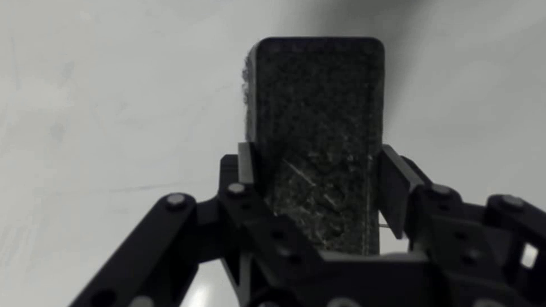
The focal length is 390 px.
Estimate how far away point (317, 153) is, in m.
0.15
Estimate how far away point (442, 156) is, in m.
0.26
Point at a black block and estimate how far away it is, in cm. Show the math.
Location: (319, 90)
Opposite edges: (250, 146), (380, 146)
Span in pixels = 380 - 250 = 130 px
Physical span ≈ 5.2 cm
Depth = focal length × physical span / span in pixels = 390 × 5.2 / 130 = 15.6 cm
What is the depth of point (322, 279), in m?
0.08
